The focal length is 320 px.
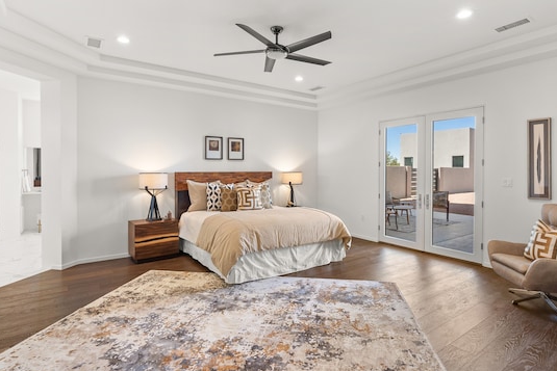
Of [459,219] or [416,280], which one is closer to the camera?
[416,280]

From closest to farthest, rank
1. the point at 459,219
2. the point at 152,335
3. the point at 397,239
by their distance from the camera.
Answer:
the point at 152,335, the point at 459,219, the point at 397,239

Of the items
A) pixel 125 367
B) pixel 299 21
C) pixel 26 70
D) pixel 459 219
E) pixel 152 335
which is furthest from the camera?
pixel 459 219

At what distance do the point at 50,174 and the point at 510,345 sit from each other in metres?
5.49

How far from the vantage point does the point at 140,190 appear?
206 inches

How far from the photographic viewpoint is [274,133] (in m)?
6.61

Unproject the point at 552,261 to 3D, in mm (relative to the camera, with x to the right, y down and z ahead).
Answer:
(2452, 676, 2832)

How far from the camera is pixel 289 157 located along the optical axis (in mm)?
6839

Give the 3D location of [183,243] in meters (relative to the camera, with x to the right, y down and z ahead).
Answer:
(-1.51, 0.92, 5.22)

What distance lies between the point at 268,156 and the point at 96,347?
181 inches

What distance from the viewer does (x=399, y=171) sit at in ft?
18.5

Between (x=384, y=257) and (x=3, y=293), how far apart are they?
4.84m

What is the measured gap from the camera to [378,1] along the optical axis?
111 inches

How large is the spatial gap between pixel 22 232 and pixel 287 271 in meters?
5.83

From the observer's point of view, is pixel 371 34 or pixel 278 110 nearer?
pixel 371 34

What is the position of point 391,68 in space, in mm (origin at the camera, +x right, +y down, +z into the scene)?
(1717, -1784, 4730)

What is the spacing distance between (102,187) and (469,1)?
5150 mm

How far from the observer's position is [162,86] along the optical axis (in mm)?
5269

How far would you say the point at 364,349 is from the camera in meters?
2.43

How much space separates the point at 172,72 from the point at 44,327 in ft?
11.7

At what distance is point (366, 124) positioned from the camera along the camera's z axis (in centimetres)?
610

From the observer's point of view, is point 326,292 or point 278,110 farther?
point 278,110

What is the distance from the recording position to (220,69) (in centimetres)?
489
